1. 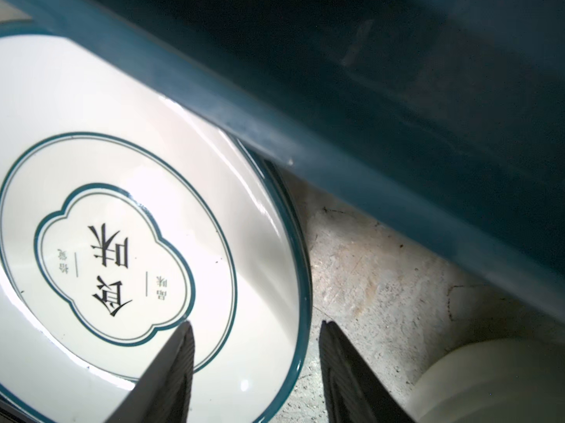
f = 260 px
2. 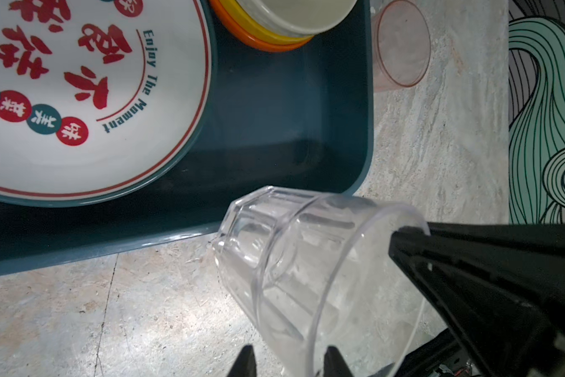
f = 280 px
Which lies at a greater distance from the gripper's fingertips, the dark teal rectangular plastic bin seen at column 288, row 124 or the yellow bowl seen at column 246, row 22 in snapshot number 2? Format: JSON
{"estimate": "dark teal rectangular plastic bin"}
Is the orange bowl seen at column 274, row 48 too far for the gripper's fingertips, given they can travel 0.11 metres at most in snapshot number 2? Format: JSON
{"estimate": true}
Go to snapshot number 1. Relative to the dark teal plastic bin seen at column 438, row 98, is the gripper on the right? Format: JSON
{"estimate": false}
